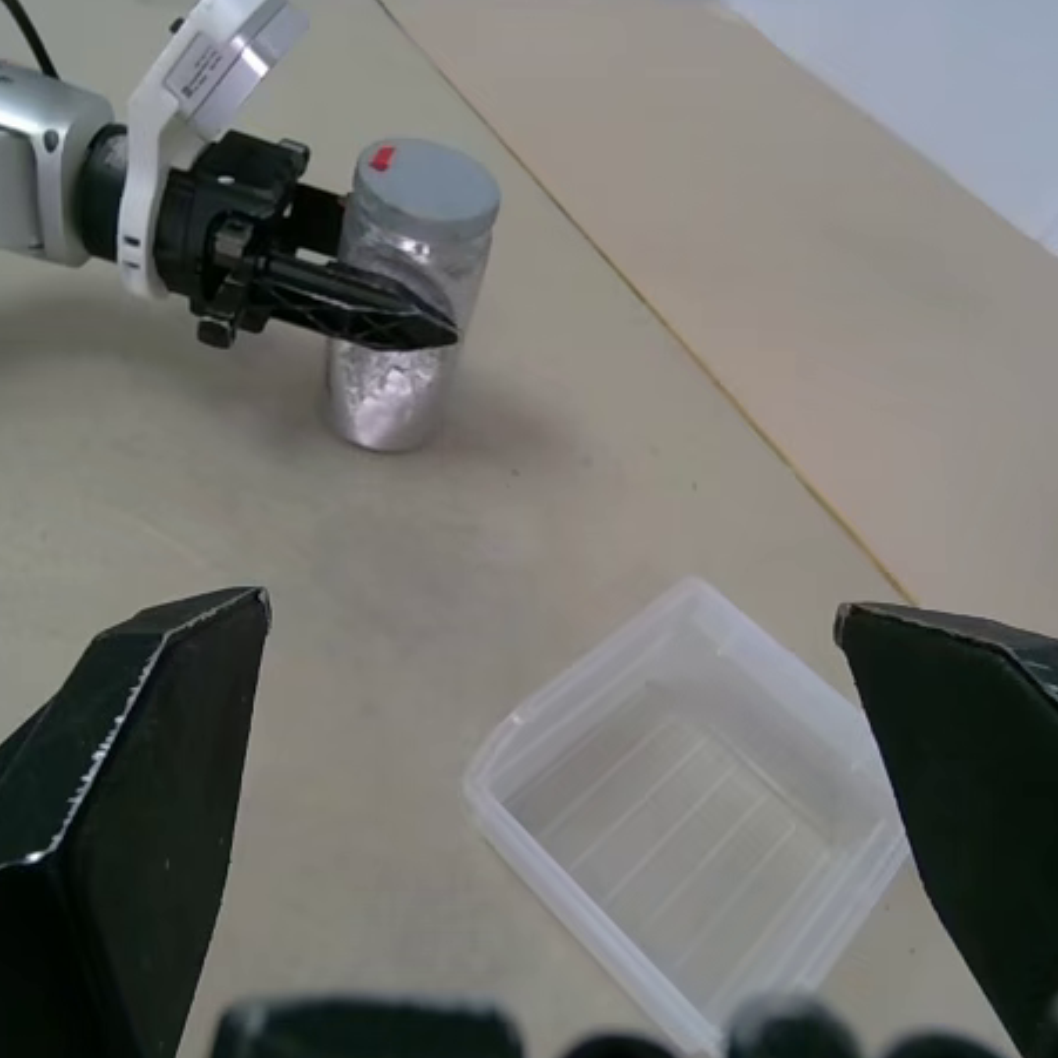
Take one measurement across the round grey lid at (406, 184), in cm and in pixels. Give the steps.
True span ~ 4.8 cm
Edge pixels: (358, 168), (496, 214)
Span in pixels = sqrt((496 - 358)**2 + (214 - 168)**2) = 145 px
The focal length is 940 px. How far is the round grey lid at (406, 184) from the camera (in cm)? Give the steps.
Depth = focal length * true span / span in pixels = 940 * 4.8 / 145 = 31.1 cm
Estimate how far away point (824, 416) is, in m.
0.471
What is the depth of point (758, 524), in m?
0.404
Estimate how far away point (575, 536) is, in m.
0.372
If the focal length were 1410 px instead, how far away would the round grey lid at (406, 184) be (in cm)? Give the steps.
Depth = focal length * true span / span in pixels = 1410 * 4.8 / 145 = 46.7 cm
